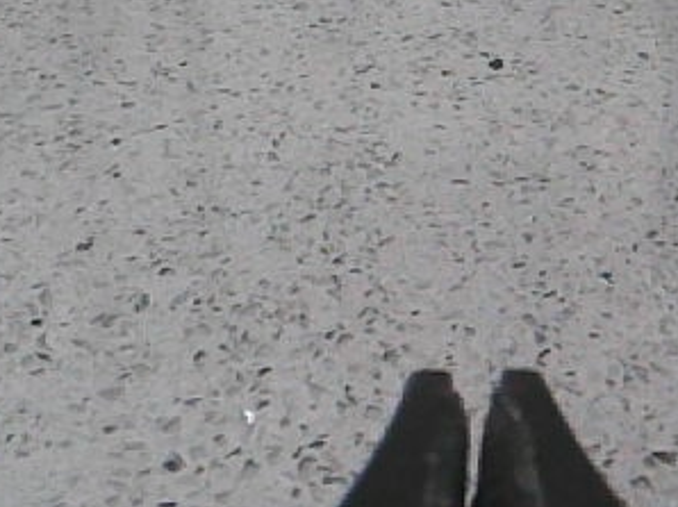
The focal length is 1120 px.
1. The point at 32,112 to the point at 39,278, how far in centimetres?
5.4 cm
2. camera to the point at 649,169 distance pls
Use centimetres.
22.4 cm
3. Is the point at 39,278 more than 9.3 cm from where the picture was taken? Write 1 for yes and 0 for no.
1
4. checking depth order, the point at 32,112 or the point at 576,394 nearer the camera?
The point at 576,394
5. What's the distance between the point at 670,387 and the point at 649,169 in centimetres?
6.0 cm
